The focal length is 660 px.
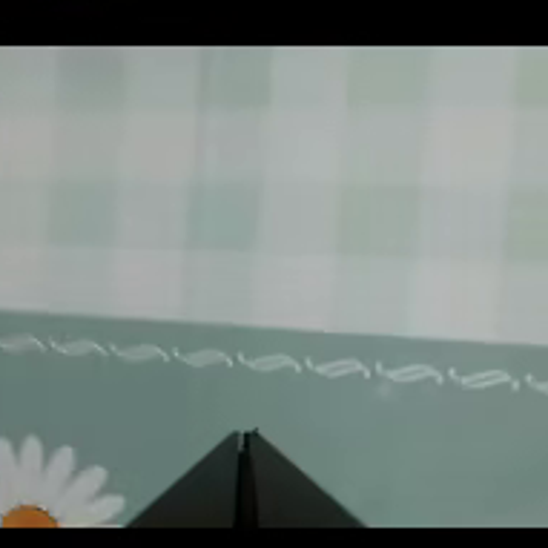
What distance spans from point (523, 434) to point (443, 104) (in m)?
0.170

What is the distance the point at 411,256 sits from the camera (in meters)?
0.341

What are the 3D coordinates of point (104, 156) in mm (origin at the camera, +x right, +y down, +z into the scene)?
(-95, -66, 371)

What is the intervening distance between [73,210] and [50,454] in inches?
5.58

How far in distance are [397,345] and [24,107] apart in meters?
0.249

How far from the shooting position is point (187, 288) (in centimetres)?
36.0

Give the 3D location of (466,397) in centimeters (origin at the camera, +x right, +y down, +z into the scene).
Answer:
(9.7, 6.3, 33.5)

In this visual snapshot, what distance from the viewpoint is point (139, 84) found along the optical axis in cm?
37.0

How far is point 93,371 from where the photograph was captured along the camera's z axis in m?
0.366

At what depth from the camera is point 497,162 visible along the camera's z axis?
337mm

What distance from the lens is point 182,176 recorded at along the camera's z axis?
36.4 cm

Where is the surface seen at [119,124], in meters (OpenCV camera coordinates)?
(-0.087, -0.084, 0.372)

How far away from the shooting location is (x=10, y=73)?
38.2 cm

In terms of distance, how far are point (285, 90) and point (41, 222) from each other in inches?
6.11

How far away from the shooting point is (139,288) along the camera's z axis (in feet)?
1.194

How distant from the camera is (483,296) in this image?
336mm

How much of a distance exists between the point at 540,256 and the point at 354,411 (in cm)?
12.0

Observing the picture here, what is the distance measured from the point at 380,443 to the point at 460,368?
5.6 centimetres
